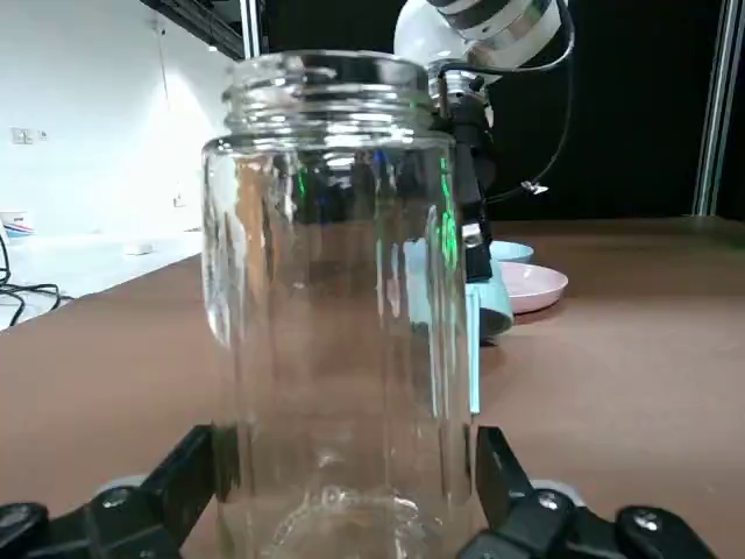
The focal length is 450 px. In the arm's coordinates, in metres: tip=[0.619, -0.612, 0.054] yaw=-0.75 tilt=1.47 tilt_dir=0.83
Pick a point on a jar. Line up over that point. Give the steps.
Jar: at (343, 303)
Spot straight below the gripper: below the image
Offset right in the image ~ 0.004 m
Offset up in the image ~ -0.036 m, ignoring height (the point only appears above the landing spot because of the viewpoint)
Image right, in the arm's axes = (cos(yaw), sin(yaw)) = (cos(-0.75), sin(-0.75)) = (0.732, -0.682)
Image up, in the arm's axes = (-sin(yaw), cos(yaw)) = (0.682, 0.732)
Move = offset right * image right + offset up * image up = 0.004 * (0.732, -0.682) + (-0.036) * (0.682, 0.732) = (-0.022, -0.029) m
New position = tip + move = (0.619, -0.612) + (-0.022, -0.029) = (0.597, -0.641) m
Length of the move = sqrt((-0.022)**2 + (-0.029)**2) = 0.036 m
Lined up already (within 0.02 m)? 0.036 >= 0.02, so no
